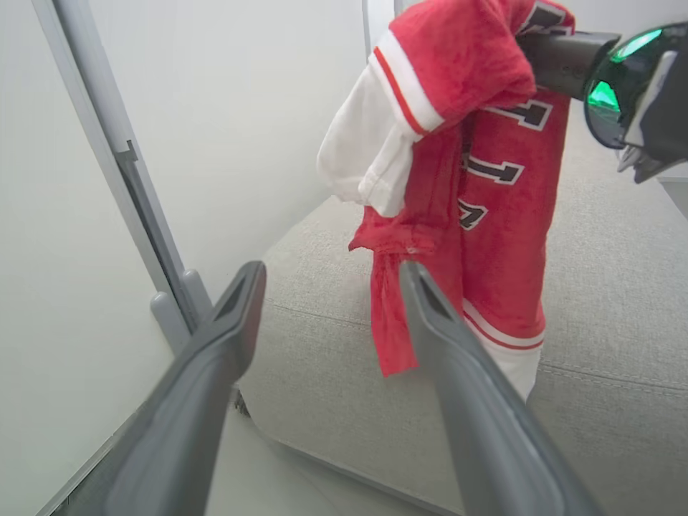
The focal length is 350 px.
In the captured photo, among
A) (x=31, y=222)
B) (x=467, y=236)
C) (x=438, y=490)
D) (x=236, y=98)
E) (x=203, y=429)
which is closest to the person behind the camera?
(x=203, y=429)

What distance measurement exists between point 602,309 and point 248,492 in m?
0.555

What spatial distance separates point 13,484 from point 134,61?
0.639m

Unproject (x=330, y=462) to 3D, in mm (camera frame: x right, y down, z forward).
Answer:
(-17, 264, 455)

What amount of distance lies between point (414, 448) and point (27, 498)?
54.4 cm

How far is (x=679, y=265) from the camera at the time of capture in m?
0.326

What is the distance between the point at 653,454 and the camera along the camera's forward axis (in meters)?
0.251

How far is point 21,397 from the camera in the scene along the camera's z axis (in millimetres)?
451

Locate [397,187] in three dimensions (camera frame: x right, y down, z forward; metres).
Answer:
(0.028, -0.037, 0.181)

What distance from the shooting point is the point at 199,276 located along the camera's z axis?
2.345ft

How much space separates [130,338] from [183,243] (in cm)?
19.2

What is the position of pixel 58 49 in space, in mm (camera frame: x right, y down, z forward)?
(-384, -280, 441)

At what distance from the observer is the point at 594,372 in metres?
0.270

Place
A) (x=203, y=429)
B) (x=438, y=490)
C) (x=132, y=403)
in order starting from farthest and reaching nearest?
(x=132, y=403), (x=438, y=490), (x=203, y=429)

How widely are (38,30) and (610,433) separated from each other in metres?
0.749

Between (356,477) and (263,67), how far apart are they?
851 millimetres

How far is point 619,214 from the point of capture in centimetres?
40.2

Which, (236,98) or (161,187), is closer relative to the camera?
(161,187)

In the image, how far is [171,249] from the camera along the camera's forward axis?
65.1 cm

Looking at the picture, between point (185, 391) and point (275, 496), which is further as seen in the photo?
point (275, 496)

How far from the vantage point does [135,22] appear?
0.527 m

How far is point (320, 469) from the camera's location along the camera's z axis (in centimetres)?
57.0

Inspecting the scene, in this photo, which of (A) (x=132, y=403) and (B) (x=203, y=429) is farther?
(A) (x=132, y=403)
